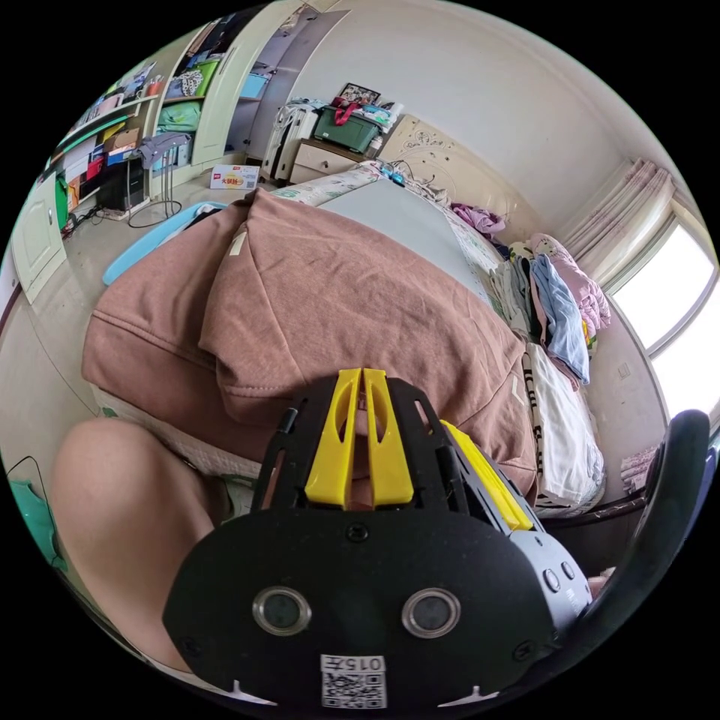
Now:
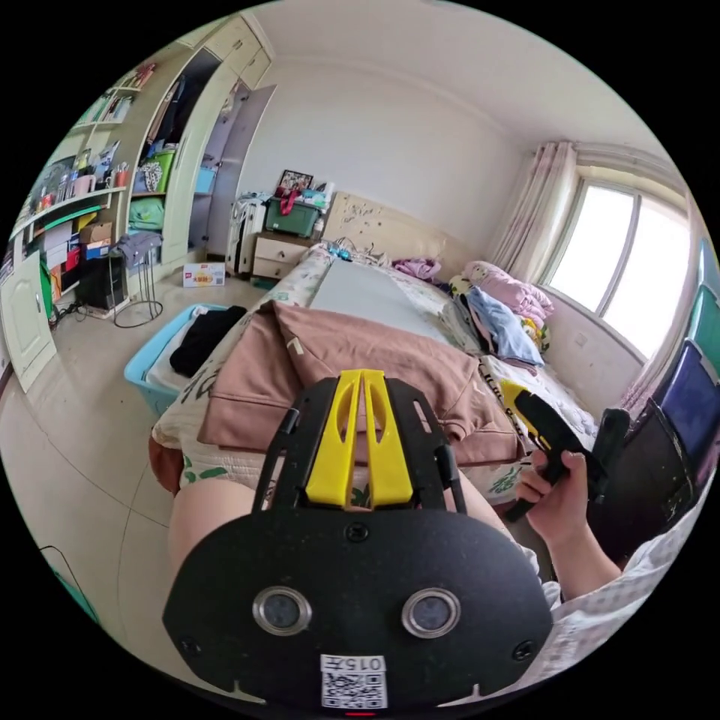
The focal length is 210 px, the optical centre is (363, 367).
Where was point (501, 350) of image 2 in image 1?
[553, 345]
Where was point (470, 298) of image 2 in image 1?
[534, 267]
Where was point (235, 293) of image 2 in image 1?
hidden
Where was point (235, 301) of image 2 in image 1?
hidden
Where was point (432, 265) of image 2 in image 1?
[495, 221]
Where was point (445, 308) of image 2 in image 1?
[499, 268]
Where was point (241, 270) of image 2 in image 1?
[277, 176]
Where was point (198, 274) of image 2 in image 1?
[228, 176]
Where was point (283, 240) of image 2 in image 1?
[330, 150]
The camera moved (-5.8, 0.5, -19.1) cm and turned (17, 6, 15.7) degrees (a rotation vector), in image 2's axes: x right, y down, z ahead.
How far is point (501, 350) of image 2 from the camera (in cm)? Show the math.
In image 1: (553, 345)
Lens distortion: too large to triangulate
Depth ≈ 73.8 cm
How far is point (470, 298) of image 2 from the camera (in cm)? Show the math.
In image 1: (534, 267)
Lens distortion: too large to triangulate
Depth ≈ 94.5 cm
